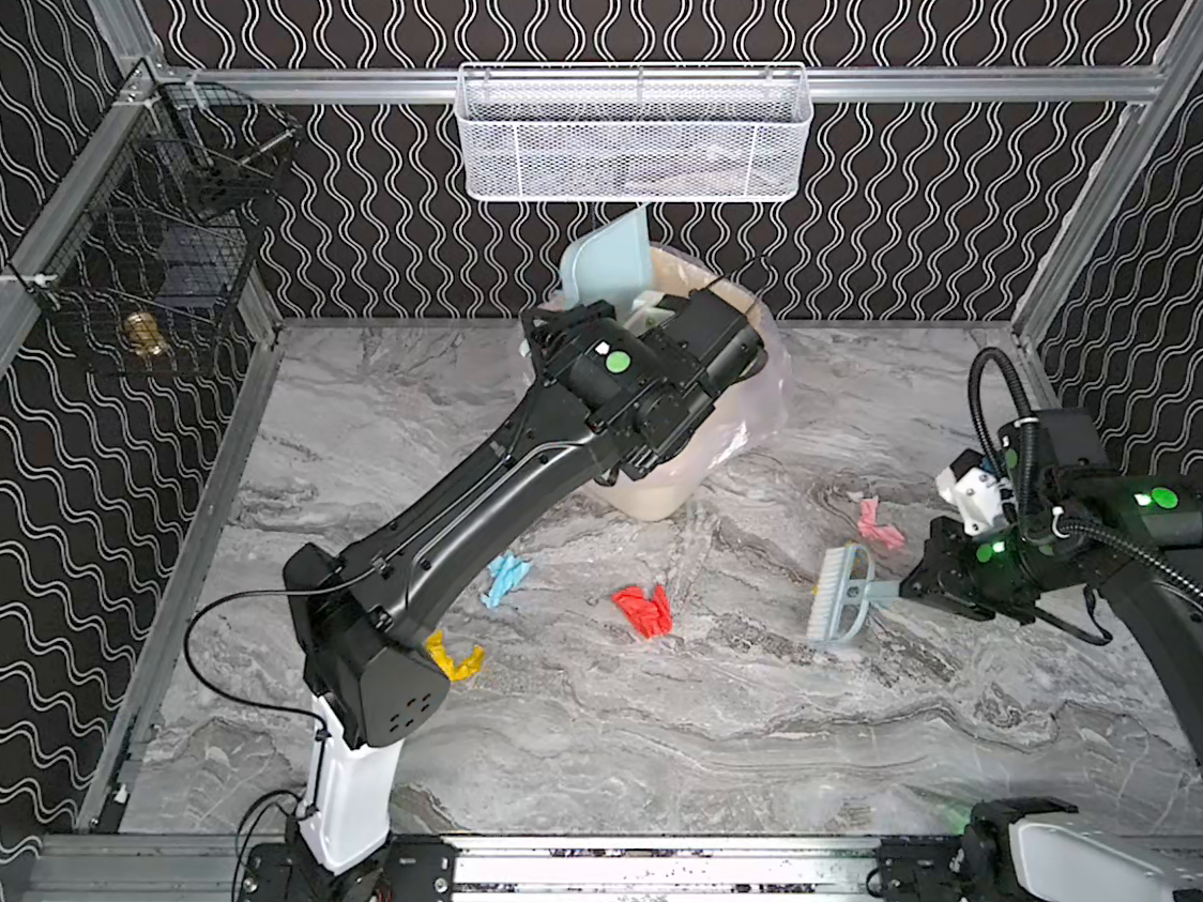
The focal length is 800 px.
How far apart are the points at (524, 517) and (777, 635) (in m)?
0.525
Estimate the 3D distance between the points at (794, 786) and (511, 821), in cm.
29.0
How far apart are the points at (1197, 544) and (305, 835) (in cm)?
68.3
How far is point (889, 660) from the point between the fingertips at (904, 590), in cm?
19.0
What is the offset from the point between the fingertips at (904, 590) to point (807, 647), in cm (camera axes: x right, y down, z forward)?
-5.2, 10.1, 15.6
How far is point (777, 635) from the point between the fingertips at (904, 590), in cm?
20.8
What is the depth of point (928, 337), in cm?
121.0
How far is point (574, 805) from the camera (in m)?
0.809
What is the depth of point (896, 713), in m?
0.869
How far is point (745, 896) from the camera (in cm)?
77.0
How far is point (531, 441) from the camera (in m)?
0.494
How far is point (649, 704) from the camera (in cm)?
87.0
